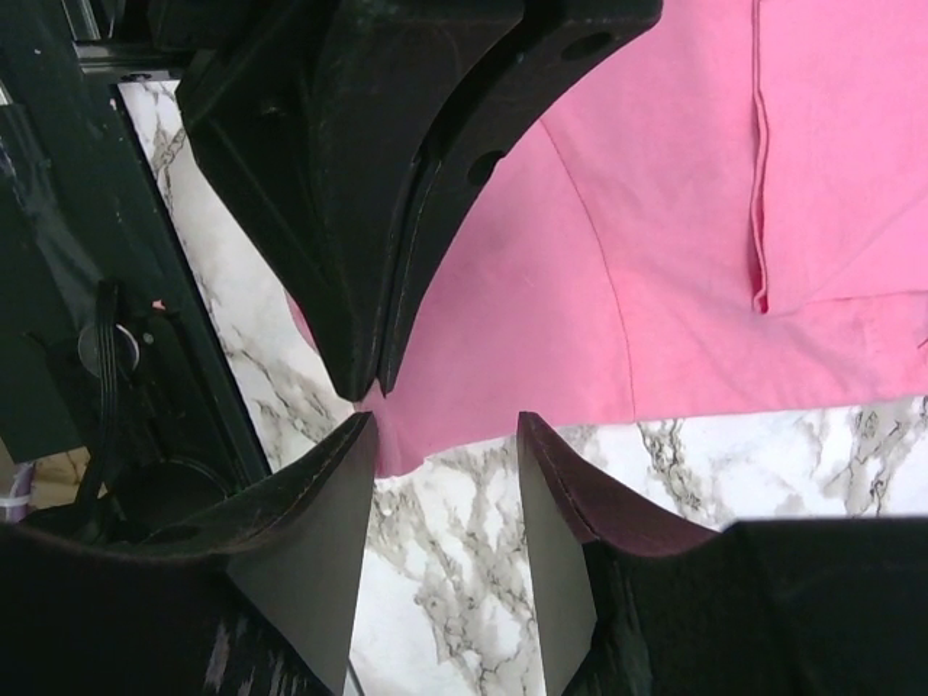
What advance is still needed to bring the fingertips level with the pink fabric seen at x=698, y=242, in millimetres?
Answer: 127 millimetres
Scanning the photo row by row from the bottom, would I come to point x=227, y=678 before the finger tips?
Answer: yes
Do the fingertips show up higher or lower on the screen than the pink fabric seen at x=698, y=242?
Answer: lower
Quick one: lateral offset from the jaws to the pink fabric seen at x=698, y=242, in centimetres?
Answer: right by 11.5 centimetres
